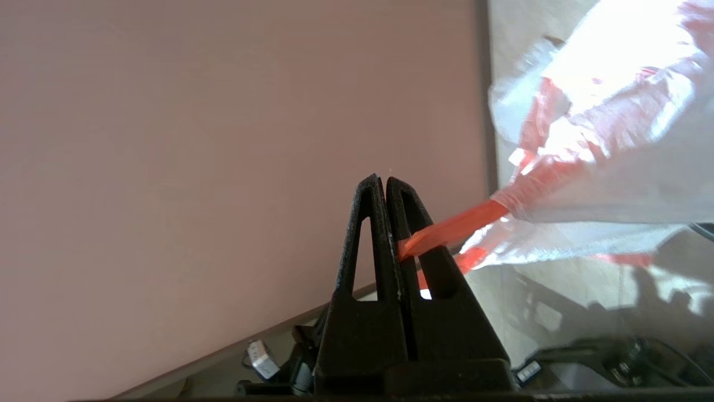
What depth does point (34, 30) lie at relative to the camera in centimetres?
45.9

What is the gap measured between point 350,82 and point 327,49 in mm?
72

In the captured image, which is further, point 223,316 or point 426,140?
point 426,140

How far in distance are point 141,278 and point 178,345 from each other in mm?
154

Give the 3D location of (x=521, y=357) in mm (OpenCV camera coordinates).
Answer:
(466, 443, 1019)

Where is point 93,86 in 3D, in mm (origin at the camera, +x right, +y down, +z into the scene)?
(-372, -163, 499)

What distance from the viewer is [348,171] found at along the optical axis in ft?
2.35

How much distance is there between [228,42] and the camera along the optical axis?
0.56 meters

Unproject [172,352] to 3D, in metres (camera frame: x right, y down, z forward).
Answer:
(-0.340, 0.273, 0.652)

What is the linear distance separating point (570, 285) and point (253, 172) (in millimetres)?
738

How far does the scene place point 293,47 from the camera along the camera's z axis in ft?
2.02

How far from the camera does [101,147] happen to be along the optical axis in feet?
1.70

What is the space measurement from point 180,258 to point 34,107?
290 mm

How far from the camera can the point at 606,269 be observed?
2.423ft

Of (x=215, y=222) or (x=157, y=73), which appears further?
(x=215, y=222)

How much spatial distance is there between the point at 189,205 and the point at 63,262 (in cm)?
19.3

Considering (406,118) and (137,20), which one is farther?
(406,118)

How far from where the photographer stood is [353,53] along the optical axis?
669 mm

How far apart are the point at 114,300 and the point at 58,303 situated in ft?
0.24

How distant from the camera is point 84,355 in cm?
58.4

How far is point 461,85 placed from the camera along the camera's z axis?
2.623 ft
